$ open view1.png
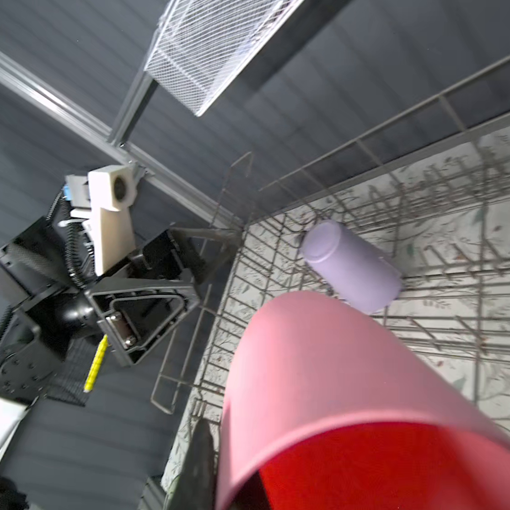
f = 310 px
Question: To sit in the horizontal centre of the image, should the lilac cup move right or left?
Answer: Left.

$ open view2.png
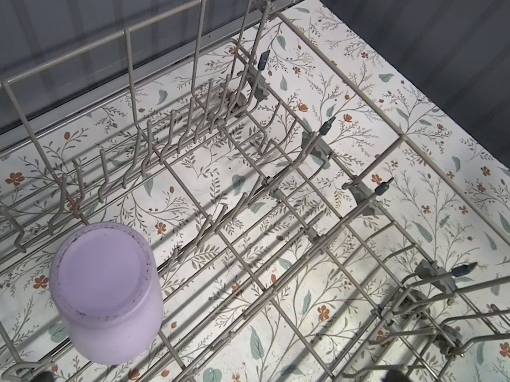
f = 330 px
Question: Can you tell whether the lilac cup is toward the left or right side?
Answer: Left.

